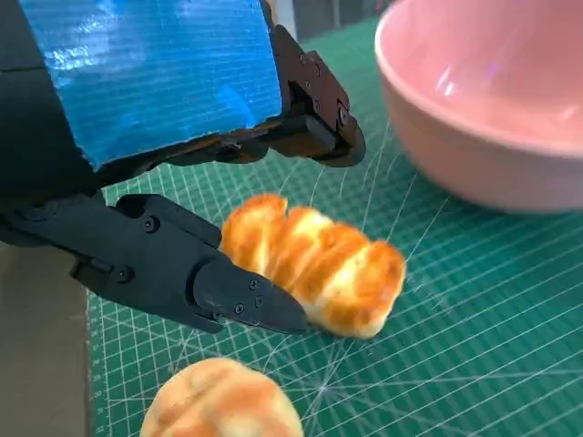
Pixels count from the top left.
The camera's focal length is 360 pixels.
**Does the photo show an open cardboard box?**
no

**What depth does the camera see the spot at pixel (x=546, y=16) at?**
27.0cm

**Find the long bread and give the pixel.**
(x=315, y=262)

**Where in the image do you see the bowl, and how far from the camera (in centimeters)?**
(x=483, y=108), 30.8cm

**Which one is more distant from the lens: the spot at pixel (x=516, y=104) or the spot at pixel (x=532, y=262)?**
the spot at pixel (x=516, y=104)

